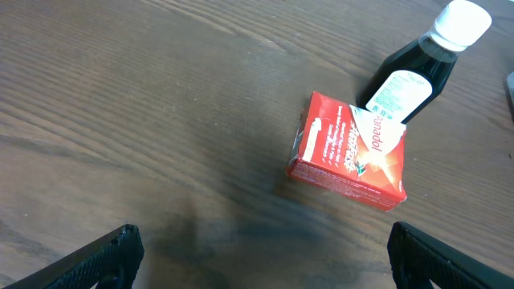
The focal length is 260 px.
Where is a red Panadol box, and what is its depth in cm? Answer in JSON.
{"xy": [347, 156], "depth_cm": 19.5}
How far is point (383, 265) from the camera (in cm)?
8.3
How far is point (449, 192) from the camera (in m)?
0.234
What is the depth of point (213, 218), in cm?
18.6
